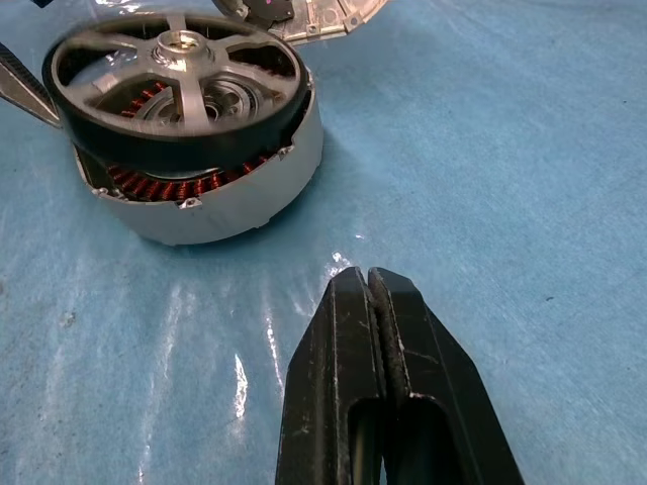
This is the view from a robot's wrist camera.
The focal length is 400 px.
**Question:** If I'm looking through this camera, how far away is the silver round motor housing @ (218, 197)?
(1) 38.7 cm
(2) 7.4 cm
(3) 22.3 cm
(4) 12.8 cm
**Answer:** (4)

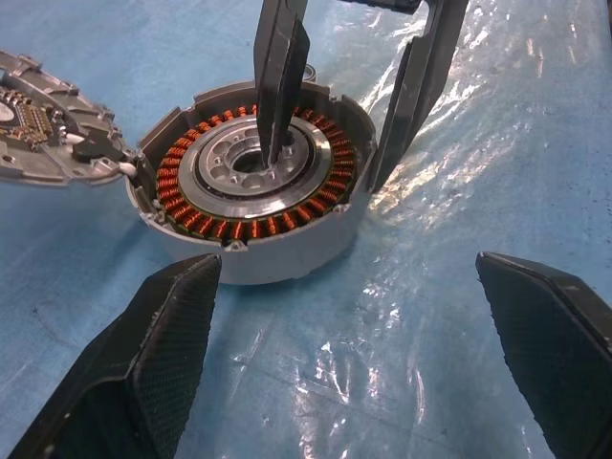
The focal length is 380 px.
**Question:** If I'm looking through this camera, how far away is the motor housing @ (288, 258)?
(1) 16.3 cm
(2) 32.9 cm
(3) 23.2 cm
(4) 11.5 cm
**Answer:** (4)

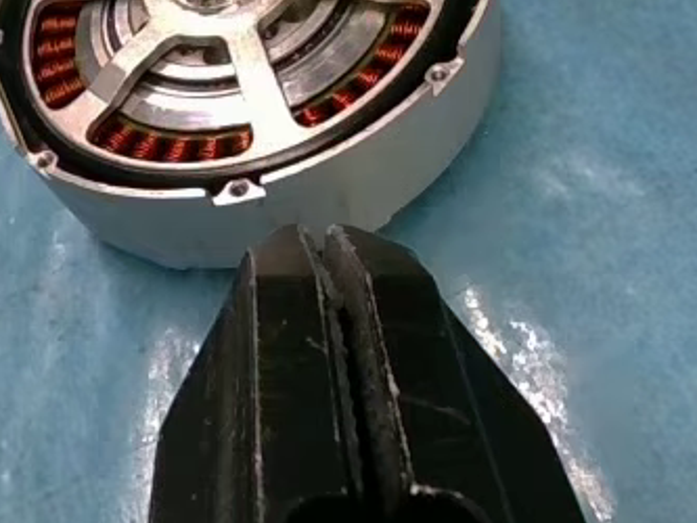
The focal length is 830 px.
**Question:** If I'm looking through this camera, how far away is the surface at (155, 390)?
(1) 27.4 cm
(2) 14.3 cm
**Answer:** (2)

